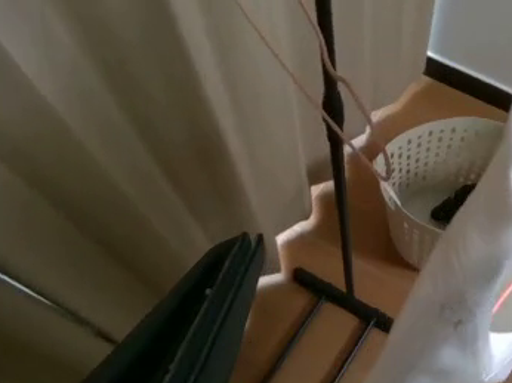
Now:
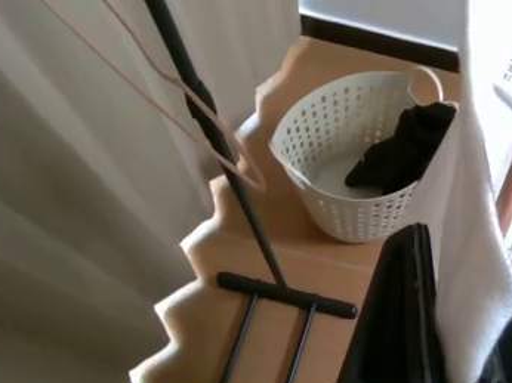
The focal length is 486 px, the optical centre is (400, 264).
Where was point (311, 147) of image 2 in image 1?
[408, 174]
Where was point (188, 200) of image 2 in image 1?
[293, 198]
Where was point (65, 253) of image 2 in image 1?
[181, 215]
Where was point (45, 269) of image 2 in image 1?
[163, 223]
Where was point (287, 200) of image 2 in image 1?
[374, 215]
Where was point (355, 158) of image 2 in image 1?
[445, 195]
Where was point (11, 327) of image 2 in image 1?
[124, 264]
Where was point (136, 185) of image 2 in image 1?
[251, 173]
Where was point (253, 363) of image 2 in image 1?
[306, 358]
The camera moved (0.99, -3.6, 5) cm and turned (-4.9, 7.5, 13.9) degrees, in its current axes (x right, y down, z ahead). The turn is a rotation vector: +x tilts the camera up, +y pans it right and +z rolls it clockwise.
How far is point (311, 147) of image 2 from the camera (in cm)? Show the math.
Match in image 1: (408, 174)
Lens distortion: small
Corrected for the turn = (408, 174) rotated by (4.9, -7.5, -13.9) degrees = (317, 138)
Shift in y = 138 - 147 = -9 px, too small to triangulate
Depth ~ 142.0 cm
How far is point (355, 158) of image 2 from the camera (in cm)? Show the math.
Match in image 1: (445, 195)
Lens distortion: small
Corrected for the turn = (445, 195) rotated by (4.9, -7.5, -13.9) degrees = (359, 151)
Shift in y = 151 - 158 = -7 px, too small to triangulate
Depth ~ 154.9 cm
